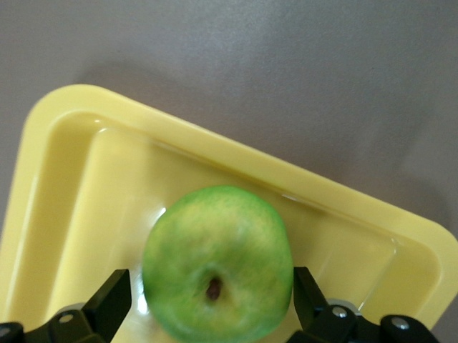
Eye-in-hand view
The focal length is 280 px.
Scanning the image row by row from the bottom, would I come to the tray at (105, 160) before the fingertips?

no

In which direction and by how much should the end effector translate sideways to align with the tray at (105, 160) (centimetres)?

left: 6.9 centimetres

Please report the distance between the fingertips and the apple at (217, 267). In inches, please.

approximately 1.7 inches

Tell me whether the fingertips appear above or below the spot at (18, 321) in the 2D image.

above

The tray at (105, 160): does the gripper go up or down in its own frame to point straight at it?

up

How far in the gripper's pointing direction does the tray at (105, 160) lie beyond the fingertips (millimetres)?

approximately 21 millimetres

